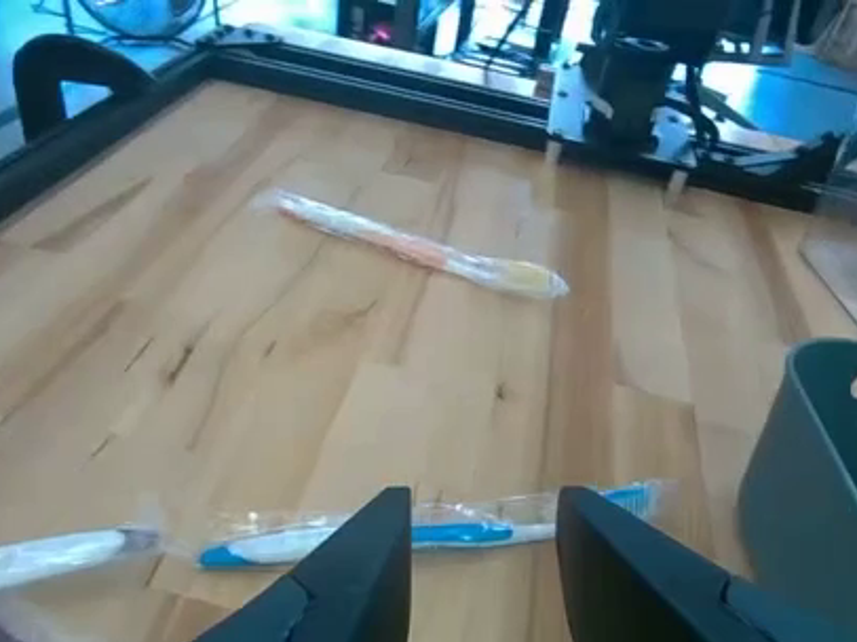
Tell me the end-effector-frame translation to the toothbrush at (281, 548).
left: 0.067 meters / down: 0.088 meters / forward: 0.122 meters
